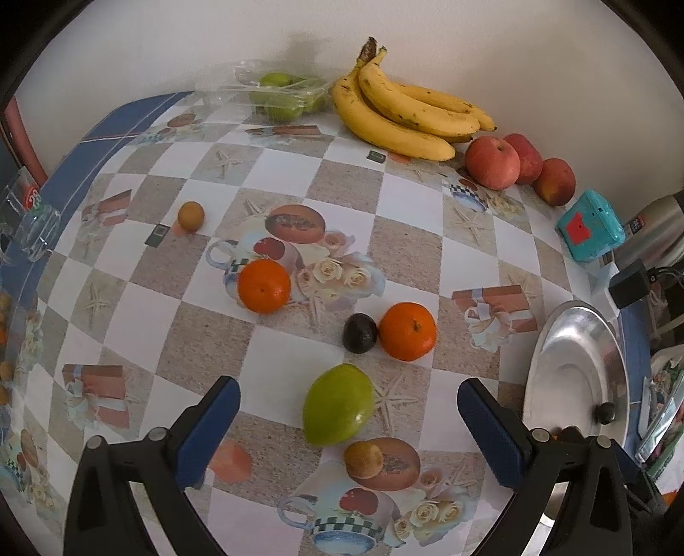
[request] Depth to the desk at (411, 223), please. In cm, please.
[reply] 23.2 centimeters.
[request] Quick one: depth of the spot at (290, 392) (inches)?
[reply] 6.5 inches.
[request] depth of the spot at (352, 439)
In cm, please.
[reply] 15.9 centimeters.
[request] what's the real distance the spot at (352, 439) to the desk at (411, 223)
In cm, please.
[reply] 18.9 centimeters.
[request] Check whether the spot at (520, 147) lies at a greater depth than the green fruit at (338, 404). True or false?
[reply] True.
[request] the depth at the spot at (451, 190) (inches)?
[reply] 10.3 inches.
